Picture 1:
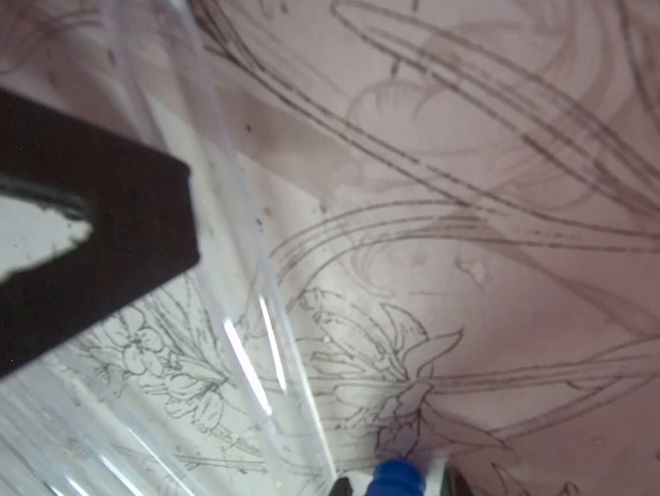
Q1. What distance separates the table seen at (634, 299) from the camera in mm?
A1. 56 millimetres.

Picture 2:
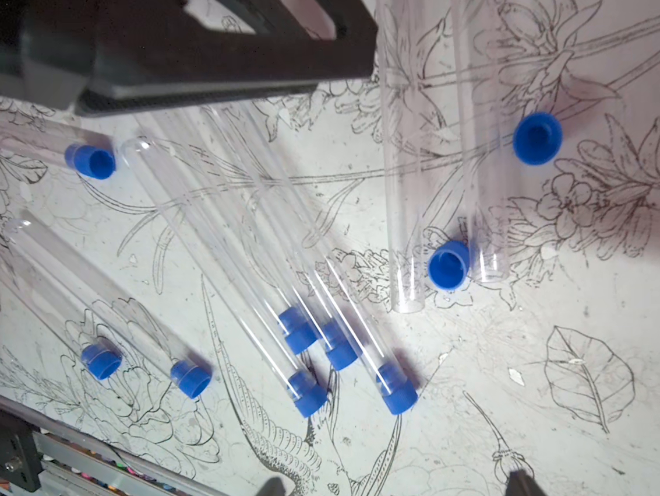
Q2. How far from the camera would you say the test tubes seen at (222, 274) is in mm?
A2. Looks like 227 millimetres.

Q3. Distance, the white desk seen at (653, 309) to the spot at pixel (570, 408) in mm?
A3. 53 millimetres

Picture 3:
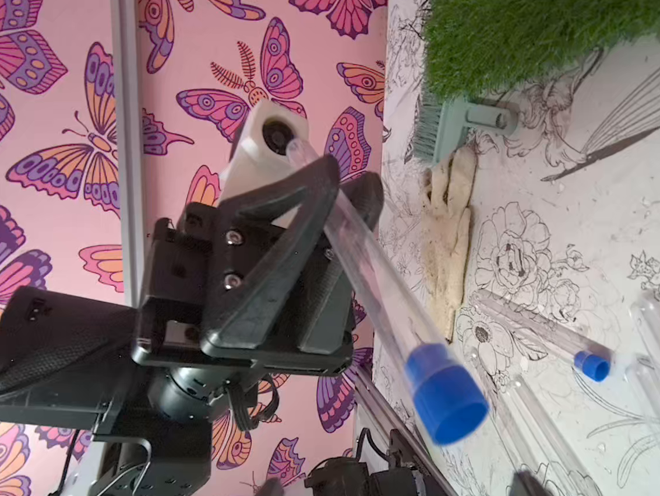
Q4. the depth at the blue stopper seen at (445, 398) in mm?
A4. Around 83 millimetres.

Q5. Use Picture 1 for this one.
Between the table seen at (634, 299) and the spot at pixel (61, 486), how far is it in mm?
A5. They're about 219 millimetres apart.

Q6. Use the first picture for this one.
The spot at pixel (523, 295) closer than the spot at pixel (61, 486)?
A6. Yes.

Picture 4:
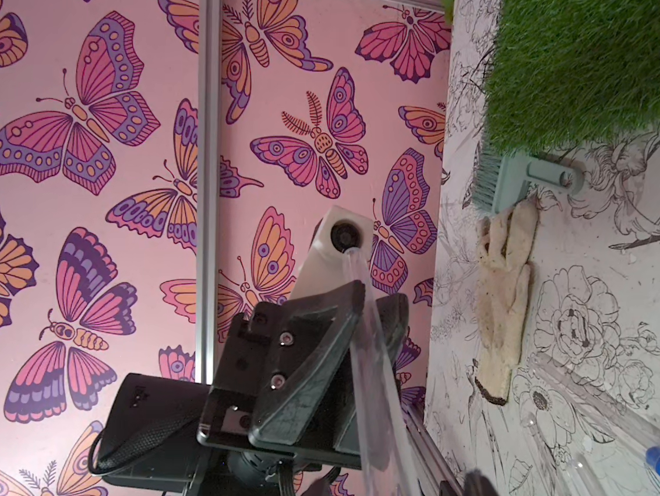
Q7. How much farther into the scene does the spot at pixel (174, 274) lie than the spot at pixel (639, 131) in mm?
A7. Roughly 488 millimetres farther from the camera.

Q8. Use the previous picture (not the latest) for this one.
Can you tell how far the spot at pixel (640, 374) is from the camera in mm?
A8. I'd estimate 210 millimetres.

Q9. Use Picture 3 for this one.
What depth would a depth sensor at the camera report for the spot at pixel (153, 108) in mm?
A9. The camera is 698 millimetres from the spot at pixel (153, 108).

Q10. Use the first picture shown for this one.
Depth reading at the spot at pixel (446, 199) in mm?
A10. I'd say 65 millimetres.

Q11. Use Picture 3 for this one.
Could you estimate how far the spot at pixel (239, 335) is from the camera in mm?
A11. Close to 165 millimetres.

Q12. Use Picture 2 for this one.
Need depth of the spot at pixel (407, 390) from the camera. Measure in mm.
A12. 179 millimetres or so.

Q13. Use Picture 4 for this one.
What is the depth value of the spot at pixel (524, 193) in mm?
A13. Its depth is about 392 millimetres.

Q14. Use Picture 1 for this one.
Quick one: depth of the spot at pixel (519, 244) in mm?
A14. Estimated at 62 millimetres.

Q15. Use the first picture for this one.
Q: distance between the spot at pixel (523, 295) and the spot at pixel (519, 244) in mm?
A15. Somewhere around 9 millimetres.

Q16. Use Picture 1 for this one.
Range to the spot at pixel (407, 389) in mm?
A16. The camera is 83 millimetres from the spot at pixel (407, 389).

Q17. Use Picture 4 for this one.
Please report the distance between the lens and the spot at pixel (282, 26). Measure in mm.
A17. I'd estimate 722 millimetres.

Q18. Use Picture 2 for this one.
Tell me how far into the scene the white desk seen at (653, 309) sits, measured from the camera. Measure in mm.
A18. About 129 millimetres from the camera.

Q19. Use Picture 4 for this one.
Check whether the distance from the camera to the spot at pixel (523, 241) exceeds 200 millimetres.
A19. Yes.

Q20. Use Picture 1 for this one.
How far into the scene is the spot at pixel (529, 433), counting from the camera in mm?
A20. About 73 millimetres.

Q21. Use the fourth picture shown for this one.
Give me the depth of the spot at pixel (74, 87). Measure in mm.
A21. The depth is 714 millimetres.

